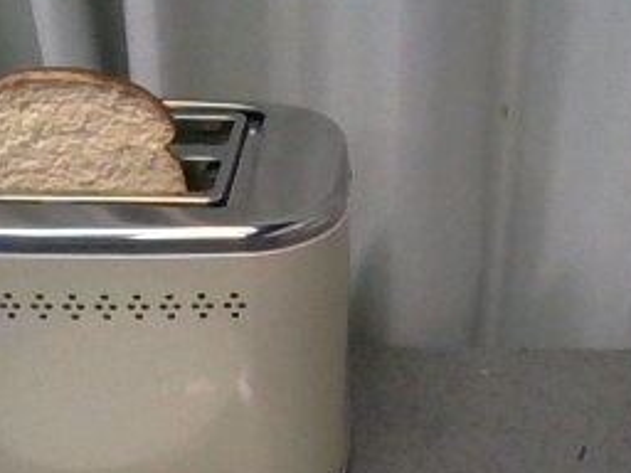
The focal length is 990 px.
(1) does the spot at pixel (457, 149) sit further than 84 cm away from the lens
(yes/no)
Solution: no
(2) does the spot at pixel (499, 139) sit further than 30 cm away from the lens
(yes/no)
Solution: yes
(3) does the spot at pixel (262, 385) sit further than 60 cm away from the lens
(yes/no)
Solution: no
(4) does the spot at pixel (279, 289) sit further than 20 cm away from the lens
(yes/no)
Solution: yes
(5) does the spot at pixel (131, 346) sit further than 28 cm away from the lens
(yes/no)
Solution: yes
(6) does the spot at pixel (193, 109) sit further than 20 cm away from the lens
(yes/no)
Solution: yes
